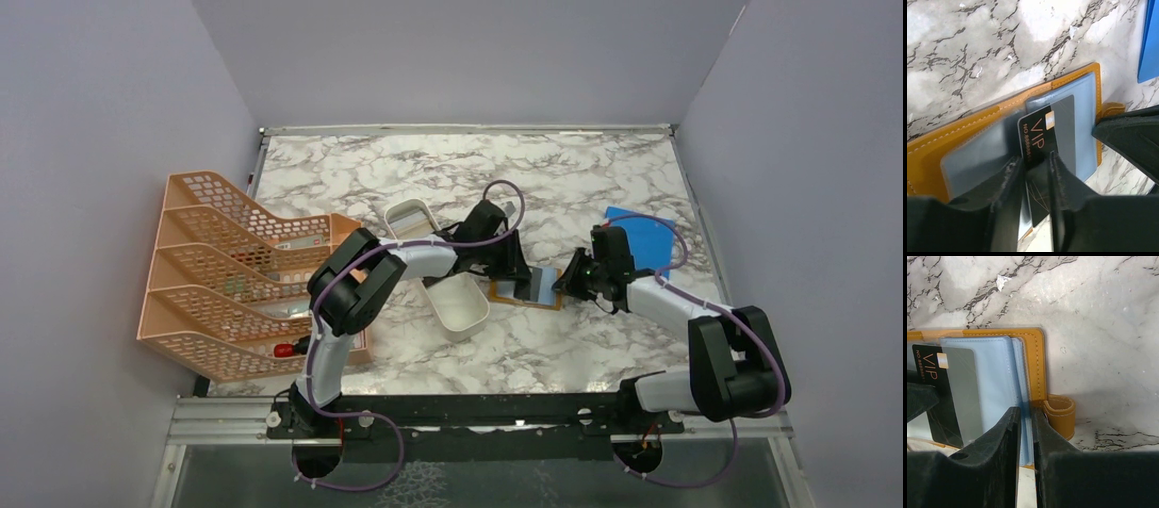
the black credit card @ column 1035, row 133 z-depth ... 5.5 inches
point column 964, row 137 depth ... 4.9 inches
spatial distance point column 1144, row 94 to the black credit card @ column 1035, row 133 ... 7.4 inches
